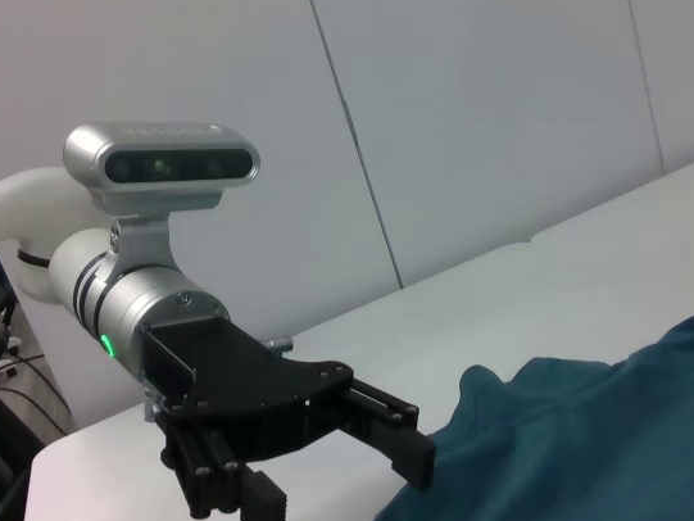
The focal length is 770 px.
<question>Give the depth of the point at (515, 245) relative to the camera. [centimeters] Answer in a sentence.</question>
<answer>The camera sees the point at (515, 245) at a depth of 91 cm.</answer>
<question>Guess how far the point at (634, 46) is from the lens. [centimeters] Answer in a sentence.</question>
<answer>The depth of the point at (634, 46) is 95 cm.</answer>
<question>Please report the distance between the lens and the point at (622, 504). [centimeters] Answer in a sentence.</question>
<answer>Looking through the camera, the point at (622, 504) is about 44 cm away.</answer>
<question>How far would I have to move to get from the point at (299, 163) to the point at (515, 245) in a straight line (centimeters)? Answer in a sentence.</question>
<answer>In the real scene, the point at (299, 163) and the point at (515, 245) are separated by 27 cm, point to point.</answer>
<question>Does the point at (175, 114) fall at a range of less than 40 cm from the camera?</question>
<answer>nope</answer>
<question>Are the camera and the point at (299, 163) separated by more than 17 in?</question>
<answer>yep</answer>
